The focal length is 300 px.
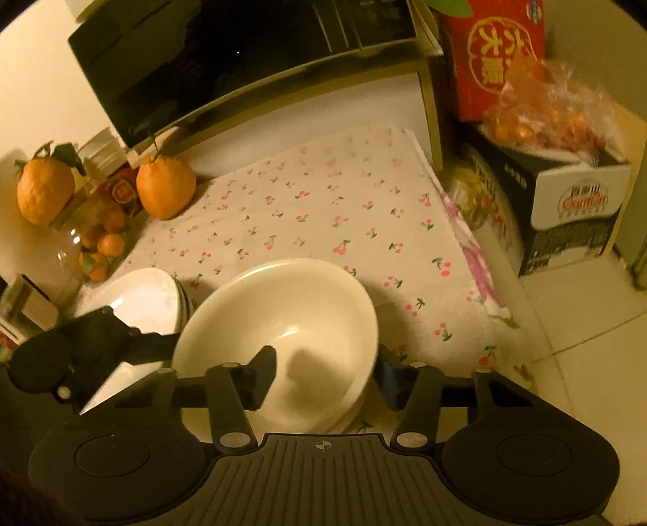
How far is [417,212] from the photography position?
25.1 centimetres

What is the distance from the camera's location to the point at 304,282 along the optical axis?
0.538 feet

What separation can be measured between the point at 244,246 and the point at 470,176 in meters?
0.52

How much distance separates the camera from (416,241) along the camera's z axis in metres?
0.23

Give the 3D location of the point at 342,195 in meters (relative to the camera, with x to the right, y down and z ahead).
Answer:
(0.018, -0.088, 0.310)

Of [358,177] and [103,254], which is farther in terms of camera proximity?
[103,254]

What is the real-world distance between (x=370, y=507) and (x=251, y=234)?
0.30 metres

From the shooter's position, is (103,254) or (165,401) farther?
(103,254)

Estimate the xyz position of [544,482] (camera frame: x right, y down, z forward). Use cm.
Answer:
(4.2, 3.9, 3.6)

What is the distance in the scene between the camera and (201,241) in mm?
341

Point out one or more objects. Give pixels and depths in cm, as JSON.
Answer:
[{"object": "red carton", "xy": [497, 53], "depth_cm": 37.6}, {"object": "microwave", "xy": [242, 61], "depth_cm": 30.0}]

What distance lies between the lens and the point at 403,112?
0.41 meters

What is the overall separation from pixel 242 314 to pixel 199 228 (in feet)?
0.79

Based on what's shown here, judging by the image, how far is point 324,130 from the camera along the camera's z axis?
0.43 m

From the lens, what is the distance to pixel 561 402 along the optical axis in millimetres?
349

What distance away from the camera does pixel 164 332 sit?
9.76 inches

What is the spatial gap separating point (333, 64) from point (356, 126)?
109 mm

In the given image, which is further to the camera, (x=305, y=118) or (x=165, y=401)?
(x=305, y=118)
